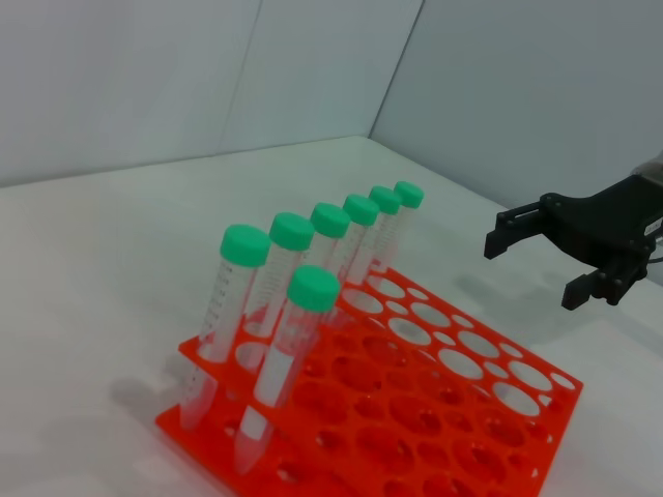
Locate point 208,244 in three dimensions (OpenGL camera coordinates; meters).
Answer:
(-0.088, 0.005, -0.477)

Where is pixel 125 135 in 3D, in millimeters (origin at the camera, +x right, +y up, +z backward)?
(-170, 99, -544)

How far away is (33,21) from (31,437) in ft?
0.927

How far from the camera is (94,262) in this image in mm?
402

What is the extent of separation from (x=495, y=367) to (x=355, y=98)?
0.599m

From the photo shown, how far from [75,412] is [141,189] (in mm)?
264

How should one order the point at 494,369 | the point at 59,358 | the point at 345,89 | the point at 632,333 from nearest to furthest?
the point at 59,358 → the point at 494,369 → the point at 632,333 → the point at 345,89

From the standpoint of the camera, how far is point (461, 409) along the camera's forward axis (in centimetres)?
32.2

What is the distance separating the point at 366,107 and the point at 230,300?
74.3 cm

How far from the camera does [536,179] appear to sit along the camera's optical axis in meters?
0.931

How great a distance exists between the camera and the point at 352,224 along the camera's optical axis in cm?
34.5

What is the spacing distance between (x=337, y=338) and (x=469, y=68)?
70.2 cm

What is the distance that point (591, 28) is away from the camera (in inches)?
33.68

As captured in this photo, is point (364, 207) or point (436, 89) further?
point (436, 89)

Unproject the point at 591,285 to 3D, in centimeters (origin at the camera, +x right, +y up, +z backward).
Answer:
(19.6, -2.5, -47.0)

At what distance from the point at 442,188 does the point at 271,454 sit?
25.27 inches

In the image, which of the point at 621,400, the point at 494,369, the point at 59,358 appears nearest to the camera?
the point at 59,358

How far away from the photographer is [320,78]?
2.603ft

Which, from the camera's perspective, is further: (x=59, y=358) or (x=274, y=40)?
(x=274, y=40)

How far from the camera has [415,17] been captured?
0.953m

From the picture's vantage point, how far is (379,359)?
1.151ft

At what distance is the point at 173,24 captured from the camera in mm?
532
